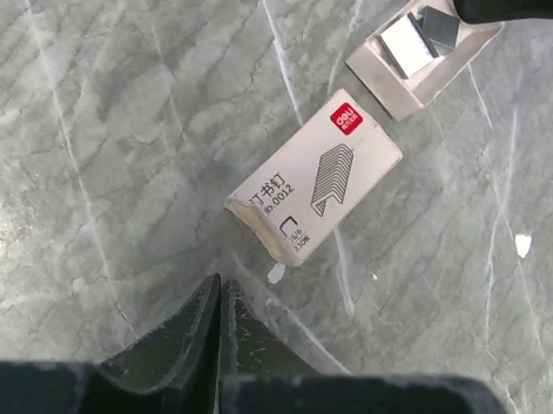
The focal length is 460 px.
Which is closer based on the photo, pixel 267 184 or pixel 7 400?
pixel 7 400

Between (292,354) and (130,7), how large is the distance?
121 mm

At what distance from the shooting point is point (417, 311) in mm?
176

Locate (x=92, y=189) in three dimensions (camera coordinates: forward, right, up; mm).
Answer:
(140, -58, 6)

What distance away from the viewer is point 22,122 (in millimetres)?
134

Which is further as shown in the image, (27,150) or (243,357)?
(27,150)

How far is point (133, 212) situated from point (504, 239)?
14.5 centimetres

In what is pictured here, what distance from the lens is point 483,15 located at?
0.17 meters

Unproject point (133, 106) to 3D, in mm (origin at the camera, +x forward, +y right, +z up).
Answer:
(145, -46, 32)

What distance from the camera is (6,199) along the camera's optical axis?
13.1cm

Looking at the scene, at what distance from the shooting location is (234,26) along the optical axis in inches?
6.20

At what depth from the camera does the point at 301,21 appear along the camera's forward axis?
0.17m

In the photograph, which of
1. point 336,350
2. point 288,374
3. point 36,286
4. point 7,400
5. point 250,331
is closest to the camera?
point 7,400

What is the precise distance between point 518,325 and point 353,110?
0.378 ft

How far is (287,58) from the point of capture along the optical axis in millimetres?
163

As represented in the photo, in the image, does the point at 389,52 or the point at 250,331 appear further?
the point at 389,52

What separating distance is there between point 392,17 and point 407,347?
0.12 m

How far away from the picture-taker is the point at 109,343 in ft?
0.46

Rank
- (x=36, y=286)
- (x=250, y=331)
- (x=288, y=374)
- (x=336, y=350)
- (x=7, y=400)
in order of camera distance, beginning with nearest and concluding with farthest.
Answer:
(x=7, y=400), (x=288, y=374), (x=250, y=331), (x=36, y=286), (x=336, y=350)

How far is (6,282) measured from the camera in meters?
0.13

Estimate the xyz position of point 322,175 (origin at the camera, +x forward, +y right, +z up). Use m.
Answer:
(0.147, 0.014, 0.010)

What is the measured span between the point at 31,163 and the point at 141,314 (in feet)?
0.19

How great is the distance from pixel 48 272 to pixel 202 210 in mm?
52
